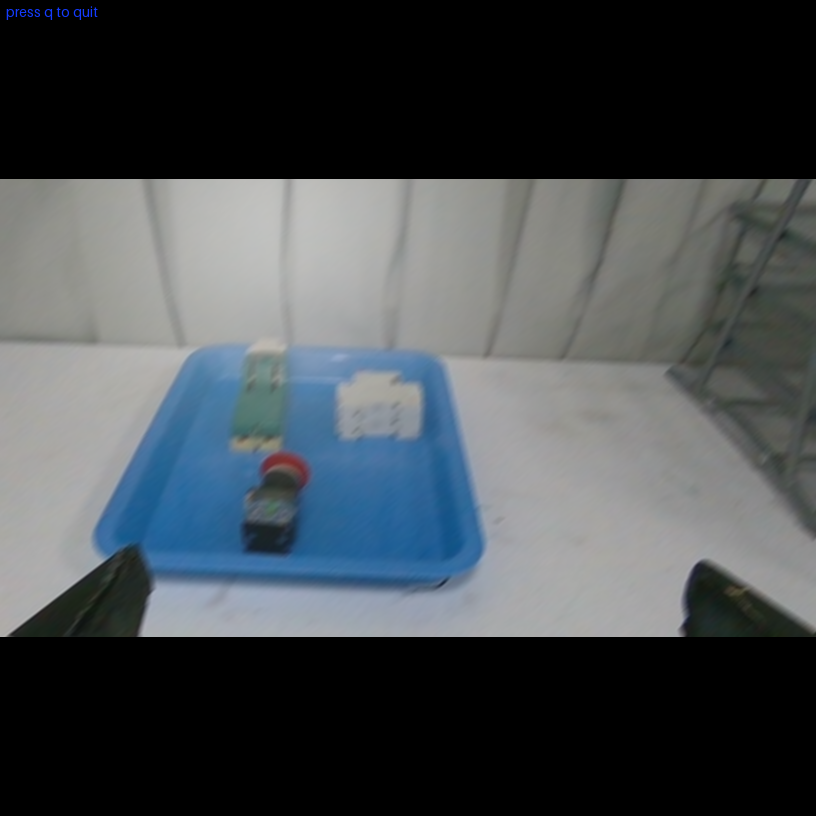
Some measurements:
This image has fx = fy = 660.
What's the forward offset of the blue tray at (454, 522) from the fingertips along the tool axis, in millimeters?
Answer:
Close to 297 mm.
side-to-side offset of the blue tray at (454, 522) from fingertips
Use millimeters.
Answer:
From here, 70 mm right.
